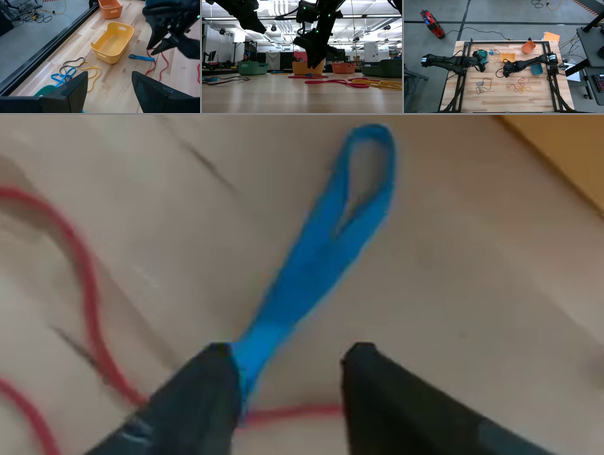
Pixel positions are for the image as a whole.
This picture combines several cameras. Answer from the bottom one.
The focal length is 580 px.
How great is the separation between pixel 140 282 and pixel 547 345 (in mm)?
101

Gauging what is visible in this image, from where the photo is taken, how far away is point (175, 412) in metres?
0.075

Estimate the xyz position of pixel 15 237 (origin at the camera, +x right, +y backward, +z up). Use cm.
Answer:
(-7.2, -14.0, 1.2)

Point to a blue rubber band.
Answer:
(321,241)

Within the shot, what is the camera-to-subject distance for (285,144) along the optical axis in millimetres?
147

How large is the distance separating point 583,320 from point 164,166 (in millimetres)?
111

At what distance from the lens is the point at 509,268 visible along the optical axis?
150 mm

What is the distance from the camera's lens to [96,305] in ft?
0.462

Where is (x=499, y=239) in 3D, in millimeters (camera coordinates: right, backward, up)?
(48, -150, 11)

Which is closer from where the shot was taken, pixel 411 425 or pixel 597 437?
pixel 411 425

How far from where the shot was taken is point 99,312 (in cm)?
14.1

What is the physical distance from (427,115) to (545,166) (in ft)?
0.105

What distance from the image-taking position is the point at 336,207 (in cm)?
14.7

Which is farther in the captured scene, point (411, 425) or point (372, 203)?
point (372, 203)

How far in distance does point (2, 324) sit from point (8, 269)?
1.4 centimetres

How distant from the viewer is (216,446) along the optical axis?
0.255ft

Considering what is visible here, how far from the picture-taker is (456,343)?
0.148 meters
